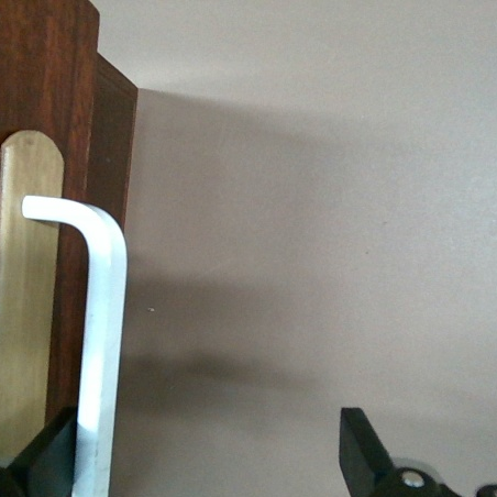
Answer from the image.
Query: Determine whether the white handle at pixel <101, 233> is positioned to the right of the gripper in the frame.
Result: no
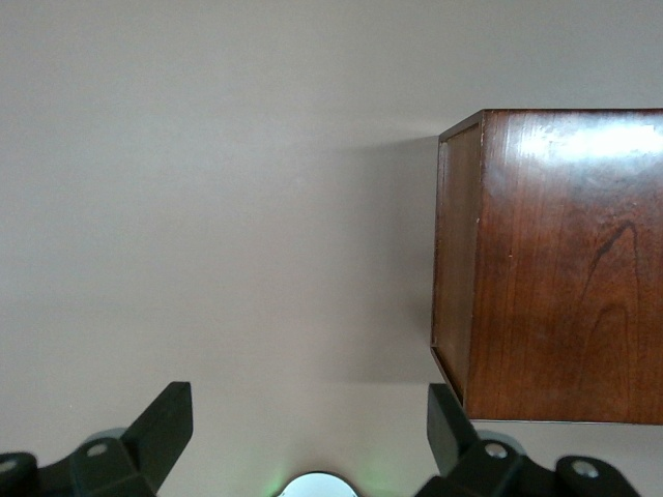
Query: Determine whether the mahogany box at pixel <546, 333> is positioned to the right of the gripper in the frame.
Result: yes
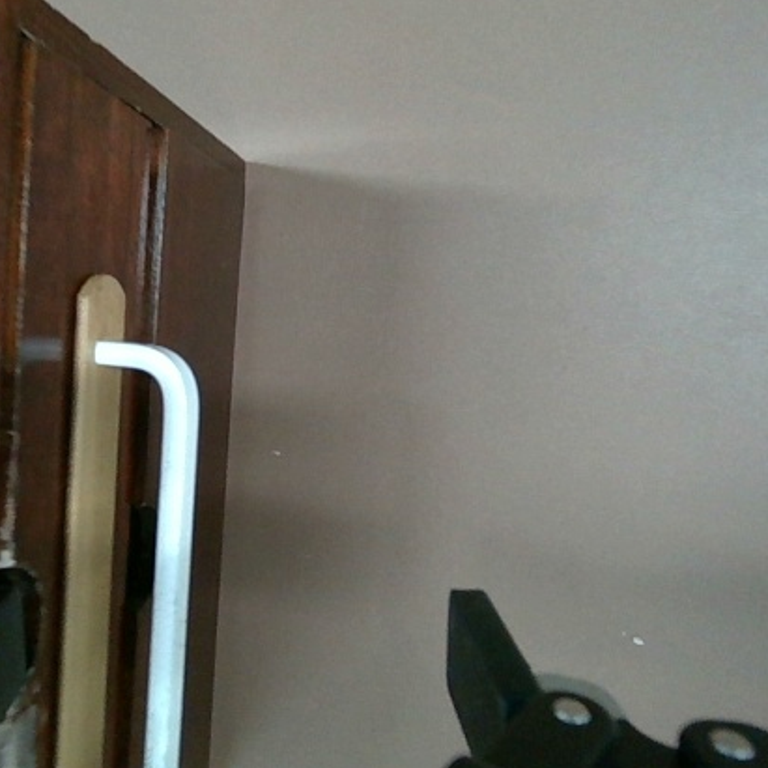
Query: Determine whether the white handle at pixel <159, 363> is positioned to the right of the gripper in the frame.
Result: no
